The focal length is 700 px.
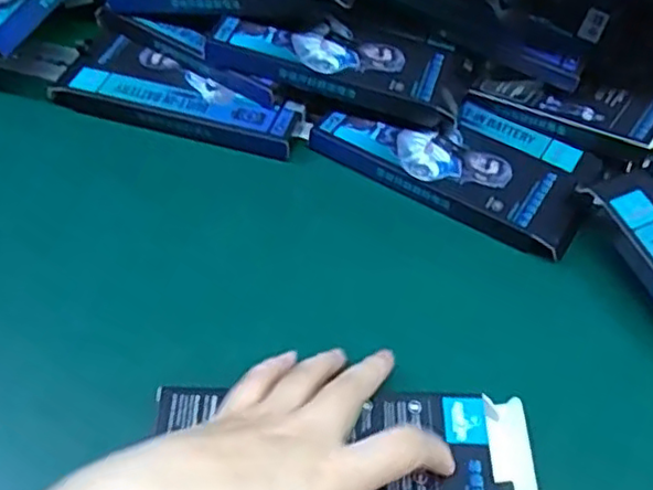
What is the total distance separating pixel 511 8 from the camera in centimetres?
49.5

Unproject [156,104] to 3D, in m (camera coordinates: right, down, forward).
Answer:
(-0.120, -0.099, 0.488)

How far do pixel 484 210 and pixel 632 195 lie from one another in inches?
3.43

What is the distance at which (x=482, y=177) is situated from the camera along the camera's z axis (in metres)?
0.455

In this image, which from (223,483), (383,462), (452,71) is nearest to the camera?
(223,483)

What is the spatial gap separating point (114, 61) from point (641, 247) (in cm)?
38.7

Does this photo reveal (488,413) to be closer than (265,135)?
Yes

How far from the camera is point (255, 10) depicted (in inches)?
19.01

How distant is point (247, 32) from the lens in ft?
1.592

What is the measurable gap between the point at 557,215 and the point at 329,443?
0.228 m

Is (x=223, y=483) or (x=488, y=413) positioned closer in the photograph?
(x=223, y=483)

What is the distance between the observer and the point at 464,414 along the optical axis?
35.2 cm

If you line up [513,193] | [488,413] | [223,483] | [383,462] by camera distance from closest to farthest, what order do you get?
[223,483], [383,462], [488,413], [513,193]

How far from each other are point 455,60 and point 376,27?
0.201ft

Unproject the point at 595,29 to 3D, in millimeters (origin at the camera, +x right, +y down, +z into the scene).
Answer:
(188, -151, 486)

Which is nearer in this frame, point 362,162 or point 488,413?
point 488,413

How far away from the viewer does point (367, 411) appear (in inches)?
13.64

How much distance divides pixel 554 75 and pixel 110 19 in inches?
12.96

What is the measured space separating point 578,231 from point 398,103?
0.145 m

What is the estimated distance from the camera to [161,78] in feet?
1.707

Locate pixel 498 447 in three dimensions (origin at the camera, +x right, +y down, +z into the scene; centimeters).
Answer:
(8.7, 10.3, 35.3)

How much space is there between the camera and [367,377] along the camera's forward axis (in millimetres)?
346

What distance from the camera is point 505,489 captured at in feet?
1.112
